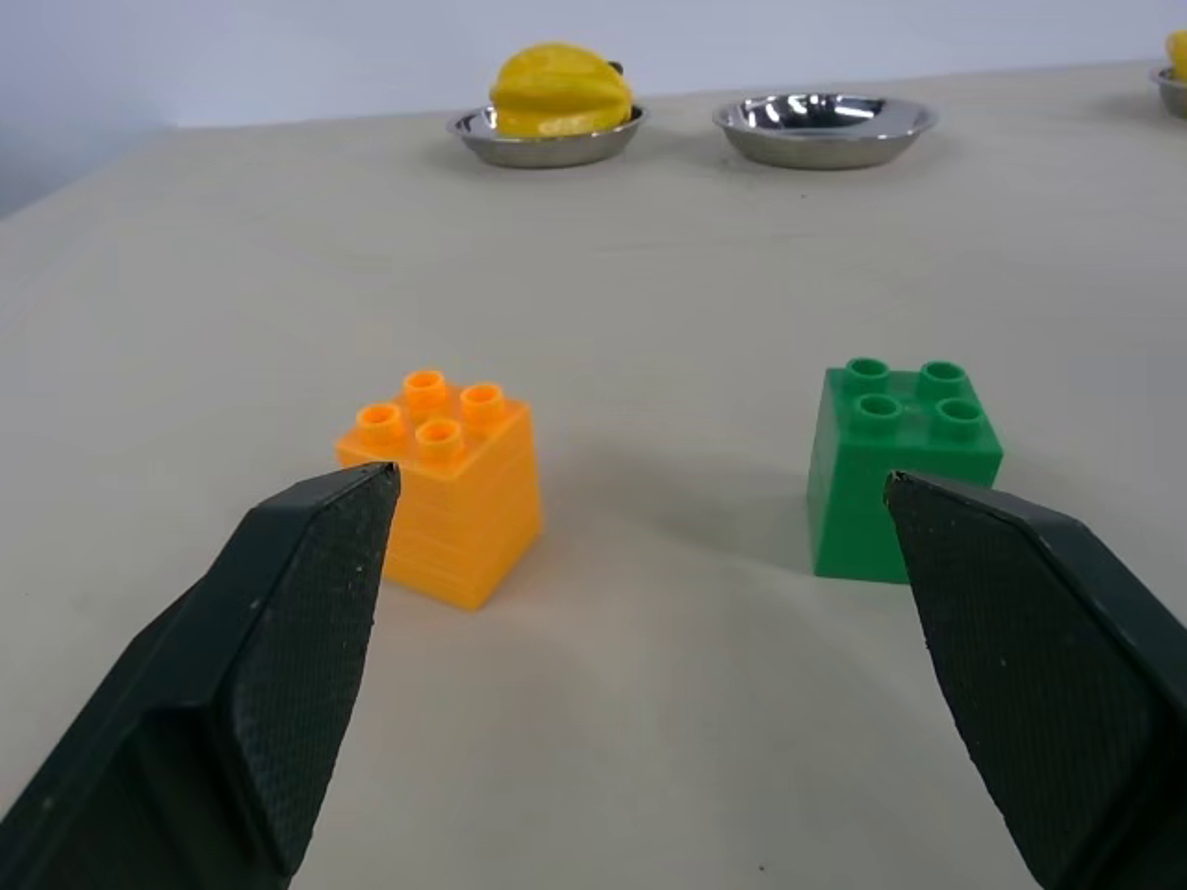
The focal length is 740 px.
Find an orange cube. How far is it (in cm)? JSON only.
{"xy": [468, 520], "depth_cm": 16.0}
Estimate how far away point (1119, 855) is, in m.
0.06
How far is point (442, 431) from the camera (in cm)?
16.3
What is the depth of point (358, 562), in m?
0.09
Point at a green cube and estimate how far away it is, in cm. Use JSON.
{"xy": [883, 418], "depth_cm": 15.4}
